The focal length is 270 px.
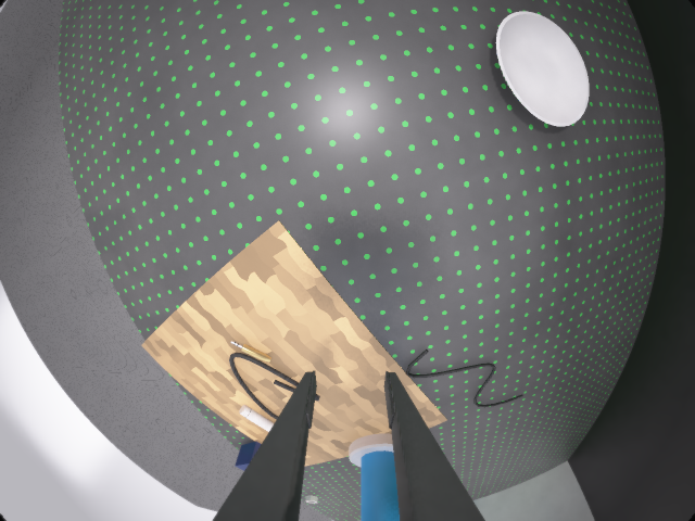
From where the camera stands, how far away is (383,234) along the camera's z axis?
0.699 ft

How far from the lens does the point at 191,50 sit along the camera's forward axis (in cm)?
15.2

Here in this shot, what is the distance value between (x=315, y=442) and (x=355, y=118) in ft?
1.334

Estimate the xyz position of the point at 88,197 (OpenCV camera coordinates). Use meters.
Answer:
(-0.301, -0.074, 0.200)

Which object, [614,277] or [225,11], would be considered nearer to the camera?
[225,11]

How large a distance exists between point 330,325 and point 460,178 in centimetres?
17.3

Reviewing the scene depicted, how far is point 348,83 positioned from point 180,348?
329 millimetres

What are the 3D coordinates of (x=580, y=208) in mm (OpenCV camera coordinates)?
(237, -52, 195)

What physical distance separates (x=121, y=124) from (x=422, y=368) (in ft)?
1.344

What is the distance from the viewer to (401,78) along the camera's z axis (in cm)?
16.6

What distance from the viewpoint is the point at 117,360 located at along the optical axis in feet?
4.645

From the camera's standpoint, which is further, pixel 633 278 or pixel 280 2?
pixel 633 278

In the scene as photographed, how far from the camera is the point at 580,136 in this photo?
16.8 cm

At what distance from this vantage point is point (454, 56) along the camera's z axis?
156 mm

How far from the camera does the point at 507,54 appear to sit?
145 mm

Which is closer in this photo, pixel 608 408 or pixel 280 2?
pixel 280 2

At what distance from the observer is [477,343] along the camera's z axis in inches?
10.02
